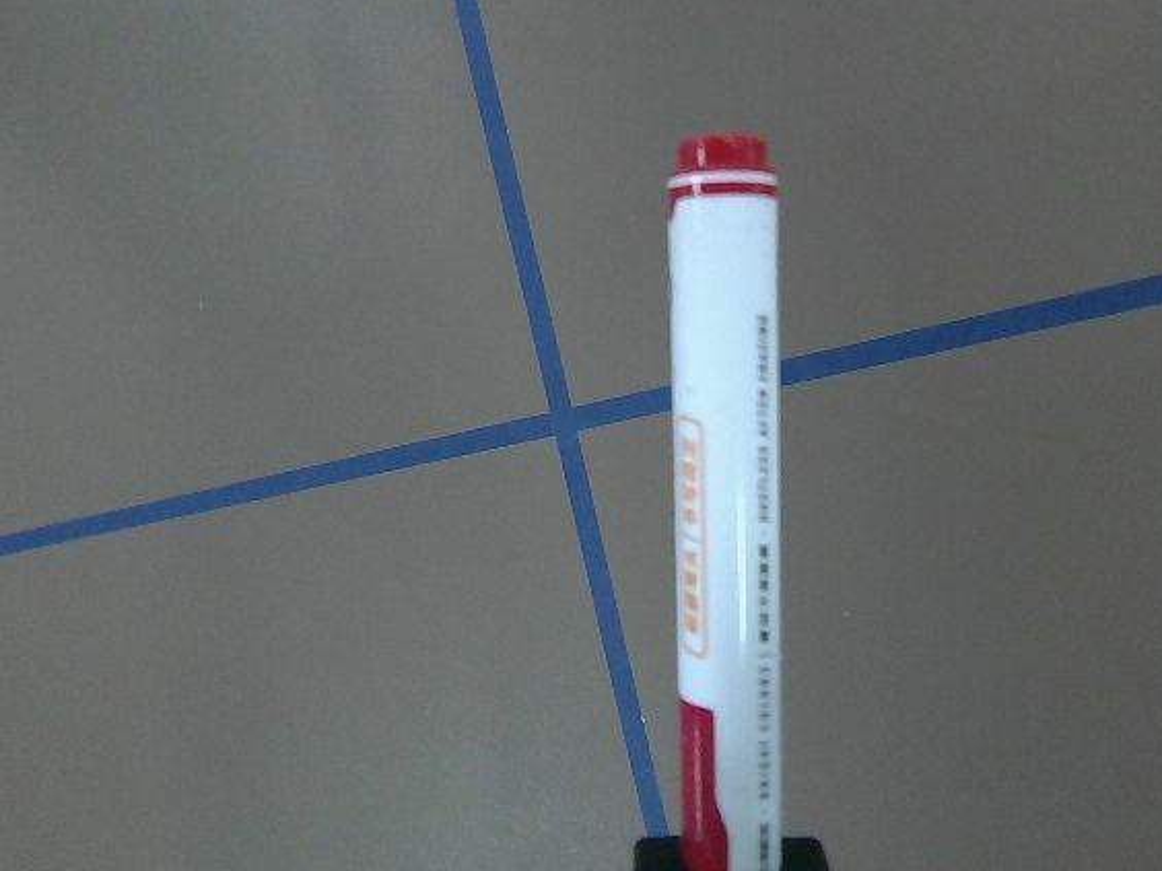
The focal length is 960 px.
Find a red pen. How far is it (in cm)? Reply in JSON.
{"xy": [720, 499], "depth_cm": 12.3}
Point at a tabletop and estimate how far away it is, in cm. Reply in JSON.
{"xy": [989, 108], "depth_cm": 34.3}
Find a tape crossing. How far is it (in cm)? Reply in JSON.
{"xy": [567, 425], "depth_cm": 40.3}
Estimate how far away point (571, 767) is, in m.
0.417
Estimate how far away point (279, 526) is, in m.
0.452
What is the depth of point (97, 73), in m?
0.461
